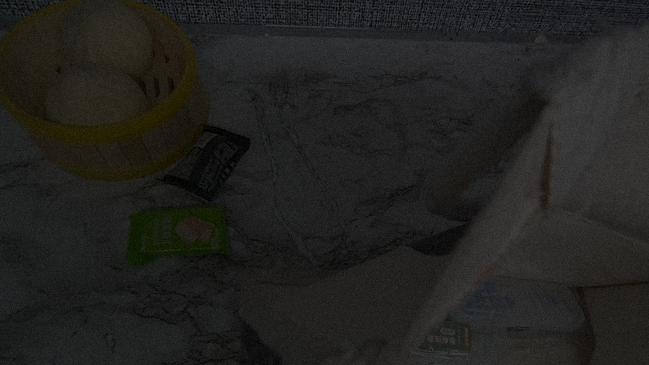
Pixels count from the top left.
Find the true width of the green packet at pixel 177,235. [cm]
4.2
